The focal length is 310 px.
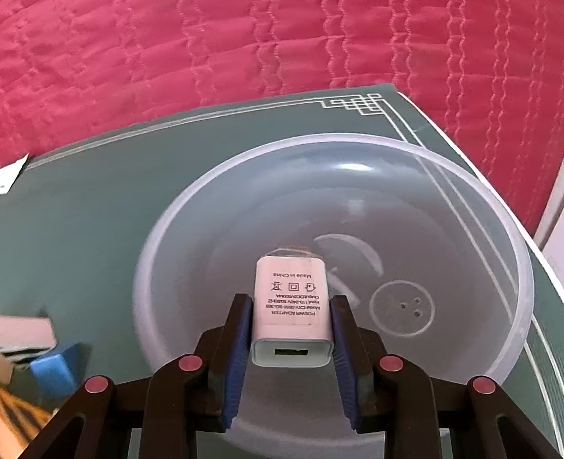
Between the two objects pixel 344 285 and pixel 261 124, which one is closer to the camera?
pixel 344 285

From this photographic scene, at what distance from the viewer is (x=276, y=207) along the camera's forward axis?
23.7 cm

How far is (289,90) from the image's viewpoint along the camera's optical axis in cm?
43.2

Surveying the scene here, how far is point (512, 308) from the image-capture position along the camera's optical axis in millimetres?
120

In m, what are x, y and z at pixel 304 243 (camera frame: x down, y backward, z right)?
(0.009, -0.211, 0.015)

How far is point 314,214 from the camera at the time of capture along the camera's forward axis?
9.01 inches

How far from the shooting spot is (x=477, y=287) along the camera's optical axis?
0.515 feet

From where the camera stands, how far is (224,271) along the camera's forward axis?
0.664 feet

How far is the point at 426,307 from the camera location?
0.525 feet

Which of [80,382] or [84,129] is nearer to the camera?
[80,382]

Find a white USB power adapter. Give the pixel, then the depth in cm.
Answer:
[291, 308], 11.0 cm

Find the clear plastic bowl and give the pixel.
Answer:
(481, 202)

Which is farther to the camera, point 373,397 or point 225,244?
point 225,244

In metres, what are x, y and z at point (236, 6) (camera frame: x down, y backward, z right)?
(-0.302, -0.347, -0.064)

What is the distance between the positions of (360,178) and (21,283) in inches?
12.70

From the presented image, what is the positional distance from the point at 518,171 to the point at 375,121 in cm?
44.5

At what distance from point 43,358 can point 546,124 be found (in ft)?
2.698

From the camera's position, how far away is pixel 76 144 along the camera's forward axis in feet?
1.421
